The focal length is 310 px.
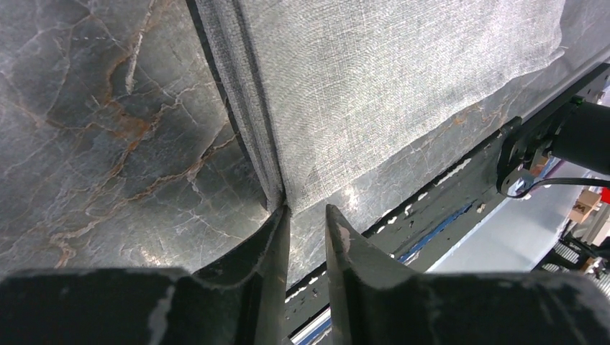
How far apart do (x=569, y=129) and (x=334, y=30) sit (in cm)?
31.0

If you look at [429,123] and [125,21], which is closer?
[125,21]

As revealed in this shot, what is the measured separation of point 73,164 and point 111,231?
30mm

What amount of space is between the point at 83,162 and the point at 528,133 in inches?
13.54

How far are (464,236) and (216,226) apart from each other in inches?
11.60

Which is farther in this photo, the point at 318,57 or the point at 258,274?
the point at 318,57

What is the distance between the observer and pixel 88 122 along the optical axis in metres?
0.095

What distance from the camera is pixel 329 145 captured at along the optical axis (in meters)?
0.156

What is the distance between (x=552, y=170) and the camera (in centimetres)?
39.5

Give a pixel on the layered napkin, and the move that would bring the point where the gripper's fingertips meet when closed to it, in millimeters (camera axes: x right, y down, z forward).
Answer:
[374,93], offset (35, -60, 11)

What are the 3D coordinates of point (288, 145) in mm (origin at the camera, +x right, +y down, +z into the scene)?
(-10, -13, 141)

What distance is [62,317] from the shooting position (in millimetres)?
31

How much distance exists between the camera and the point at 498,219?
390 millimetres

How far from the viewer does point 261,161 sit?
139 millimetres

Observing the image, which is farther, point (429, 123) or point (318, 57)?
point (429, 123)

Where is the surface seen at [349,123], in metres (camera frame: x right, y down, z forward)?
(0.020, -0.025, 0.159)

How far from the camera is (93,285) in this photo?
0.033m

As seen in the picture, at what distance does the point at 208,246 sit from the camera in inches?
5.70
